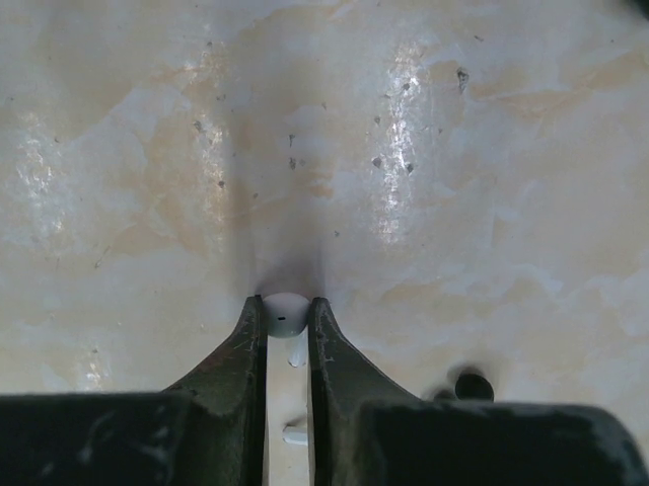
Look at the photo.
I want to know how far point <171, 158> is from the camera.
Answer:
126 millimeters
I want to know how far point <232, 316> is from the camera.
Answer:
152 millimeters
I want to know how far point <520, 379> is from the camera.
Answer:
174 millimeters
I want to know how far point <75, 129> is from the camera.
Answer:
120 millimeters
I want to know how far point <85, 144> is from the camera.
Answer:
123 millimeters
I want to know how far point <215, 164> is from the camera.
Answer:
128 millimeters
